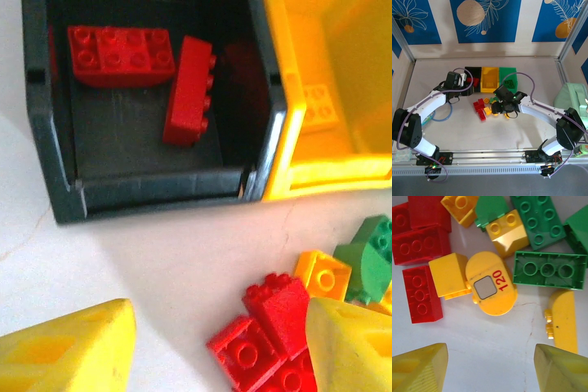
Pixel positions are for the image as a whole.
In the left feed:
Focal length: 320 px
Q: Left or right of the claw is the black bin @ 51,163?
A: Left
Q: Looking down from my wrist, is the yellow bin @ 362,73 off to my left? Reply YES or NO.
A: NO
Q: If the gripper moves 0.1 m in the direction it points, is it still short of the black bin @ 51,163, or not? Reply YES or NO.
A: NO
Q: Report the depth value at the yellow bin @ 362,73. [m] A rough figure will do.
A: 0.26 m
